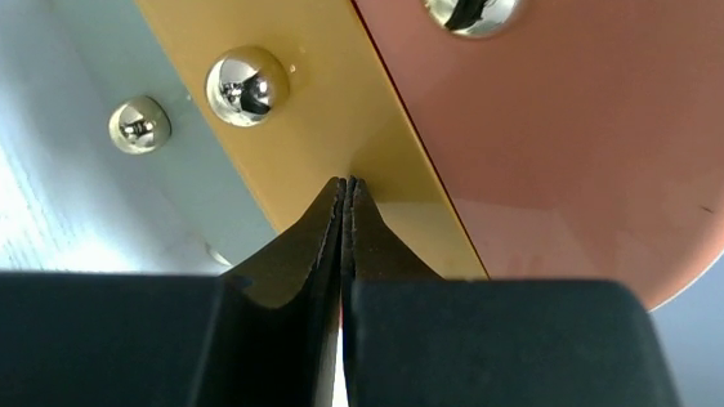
camera depth of the metal knob at (247, 86) (mm) = 133
the metal knob at (247, 86) grip opening (mm) = 22
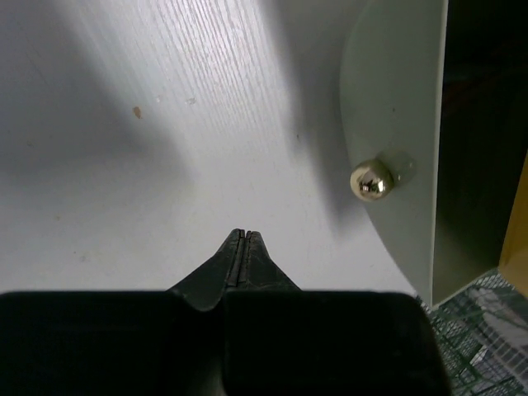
camera depth of the brass knob (mm) = 173
the brass knob grip opening (mm) = 22
